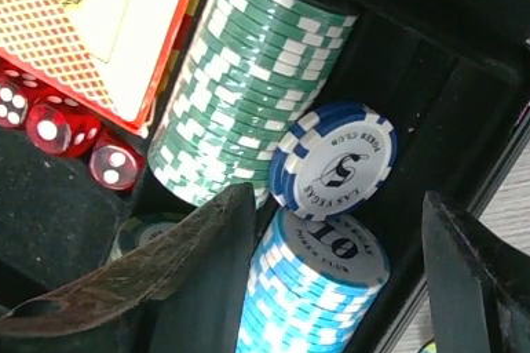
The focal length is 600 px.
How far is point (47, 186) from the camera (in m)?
0.23
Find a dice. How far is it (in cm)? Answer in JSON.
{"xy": [61, 122], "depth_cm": 19.8}
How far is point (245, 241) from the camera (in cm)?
14.0
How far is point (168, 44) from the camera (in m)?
0.18
